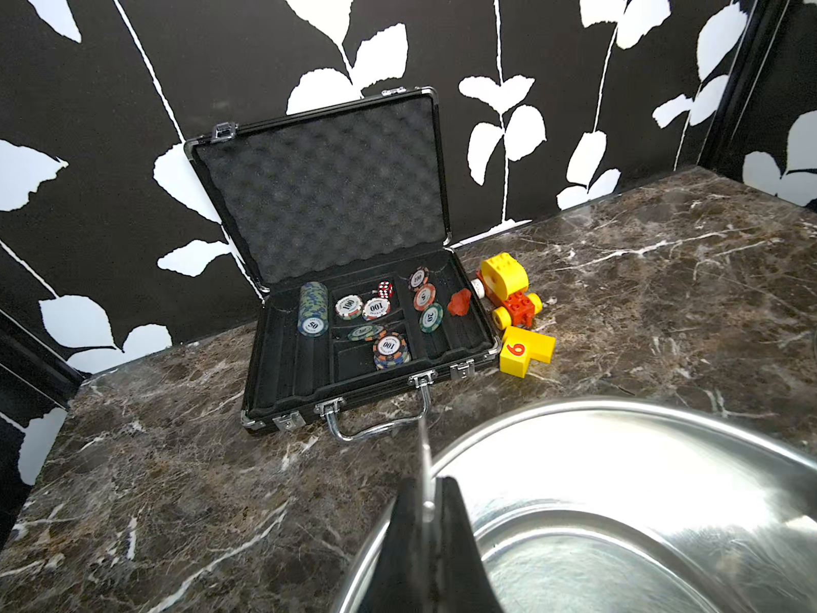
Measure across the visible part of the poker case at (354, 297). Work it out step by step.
Actual span ≈ 32.2 cm
Edges: (316, 109), (375, 400)
Span in pixels = sqrt((375 - 316)^2 + (400 - 109)^2) = 297 px
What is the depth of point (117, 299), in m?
0.478
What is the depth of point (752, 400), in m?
0.342
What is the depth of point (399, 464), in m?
0.346
